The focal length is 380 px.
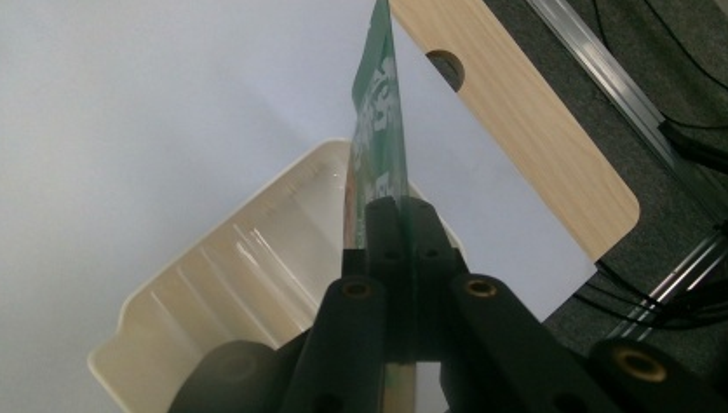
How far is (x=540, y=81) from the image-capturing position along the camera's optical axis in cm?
38.4

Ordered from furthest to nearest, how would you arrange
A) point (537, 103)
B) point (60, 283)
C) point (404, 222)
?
point (537, 103) > point (60, 283) > point (404, 222)

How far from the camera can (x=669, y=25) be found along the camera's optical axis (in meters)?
1.05

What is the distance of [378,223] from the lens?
10.0cm

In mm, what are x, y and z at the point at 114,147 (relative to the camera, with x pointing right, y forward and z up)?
(-219, 329, 52)

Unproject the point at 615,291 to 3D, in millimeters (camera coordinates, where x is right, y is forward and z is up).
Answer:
(713, 1066, -242)

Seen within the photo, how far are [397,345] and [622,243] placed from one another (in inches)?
48.62

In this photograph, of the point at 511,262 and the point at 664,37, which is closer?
the point at 511,262

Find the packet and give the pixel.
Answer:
[378, 110]

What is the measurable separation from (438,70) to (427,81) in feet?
0.14

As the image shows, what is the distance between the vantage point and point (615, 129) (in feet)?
3.55

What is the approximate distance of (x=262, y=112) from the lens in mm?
340

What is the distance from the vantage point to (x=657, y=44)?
1083mm

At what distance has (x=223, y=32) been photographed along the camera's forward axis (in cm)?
34.0

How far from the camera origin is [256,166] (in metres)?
0.34

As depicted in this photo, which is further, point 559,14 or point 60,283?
point 559,14

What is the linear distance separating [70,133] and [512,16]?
3.688 ft

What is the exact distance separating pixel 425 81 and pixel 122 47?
0.897 feet
